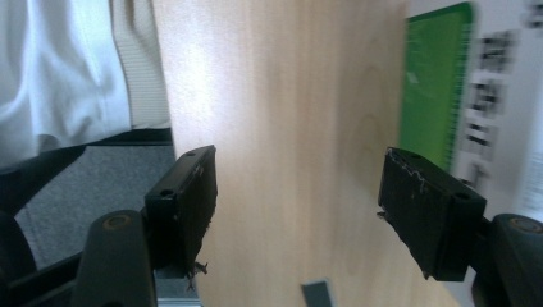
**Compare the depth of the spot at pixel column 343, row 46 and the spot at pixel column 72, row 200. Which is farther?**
the spot at pixel column 72, row 200

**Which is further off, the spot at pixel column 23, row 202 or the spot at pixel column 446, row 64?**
the spot at pixel column 23, row 202

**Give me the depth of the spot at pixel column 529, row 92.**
0.089m

